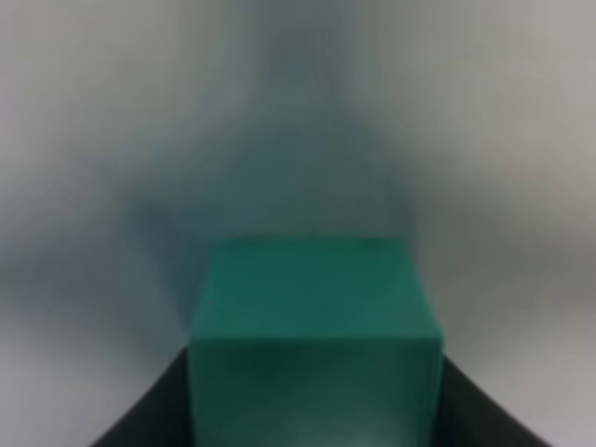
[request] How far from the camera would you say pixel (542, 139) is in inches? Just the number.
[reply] 4.7
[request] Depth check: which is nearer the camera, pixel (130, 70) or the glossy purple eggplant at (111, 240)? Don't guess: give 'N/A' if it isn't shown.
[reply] N/A
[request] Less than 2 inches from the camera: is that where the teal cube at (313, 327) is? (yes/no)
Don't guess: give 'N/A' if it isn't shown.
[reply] no
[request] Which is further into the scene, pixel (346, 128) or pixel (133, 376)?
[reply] pixel (133, 376)
